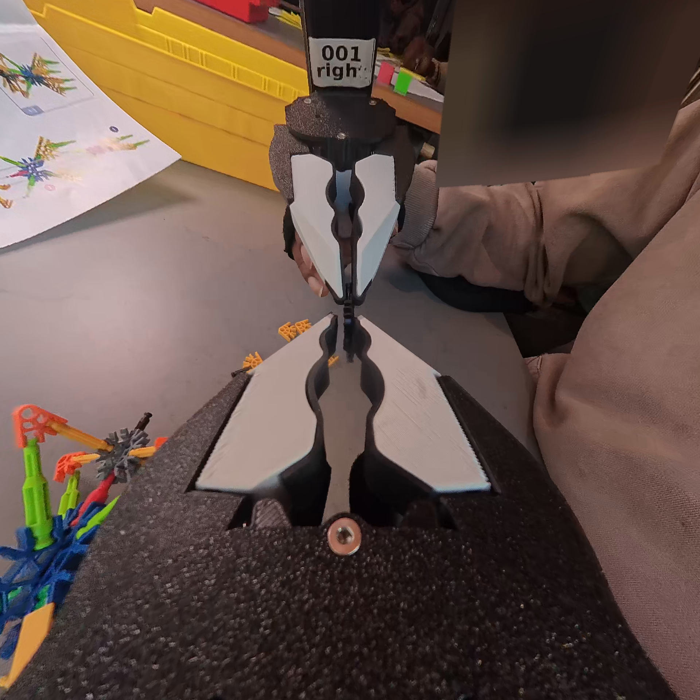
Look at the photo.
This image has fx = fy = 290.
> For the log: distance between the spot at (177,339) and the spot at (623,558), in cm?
32.1 cm.
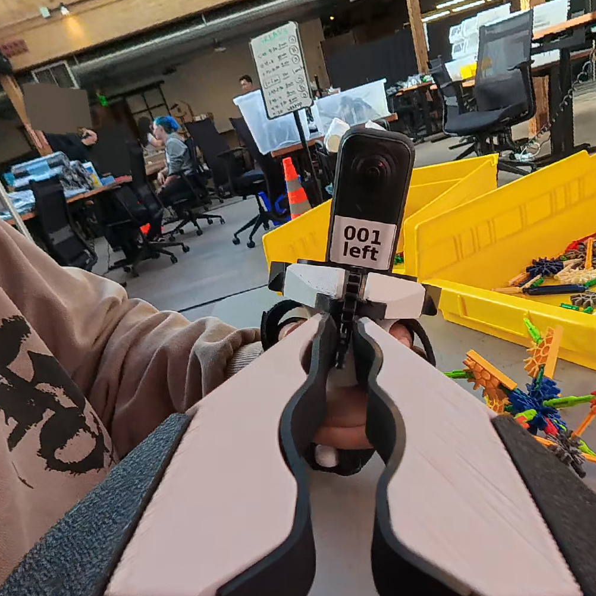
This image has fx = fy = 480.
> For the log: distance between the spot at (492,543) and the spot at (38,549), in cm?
6.7 cm.
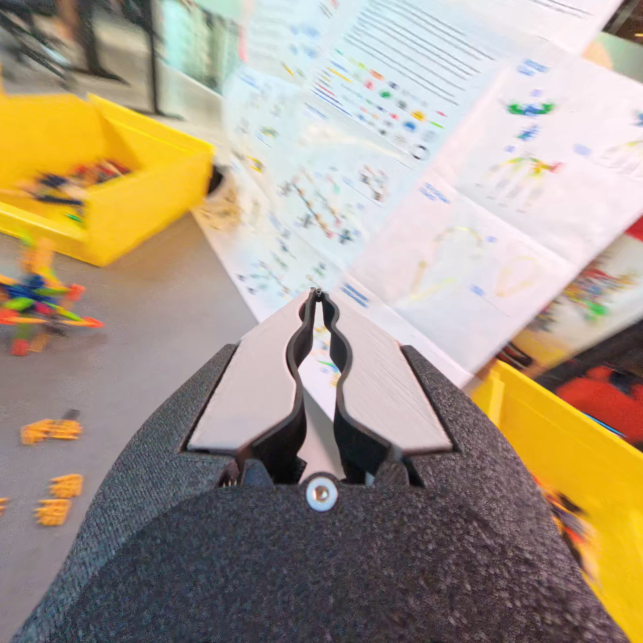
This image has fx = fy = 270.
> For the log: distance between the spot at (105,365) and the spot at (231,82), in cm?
46.3 cm.
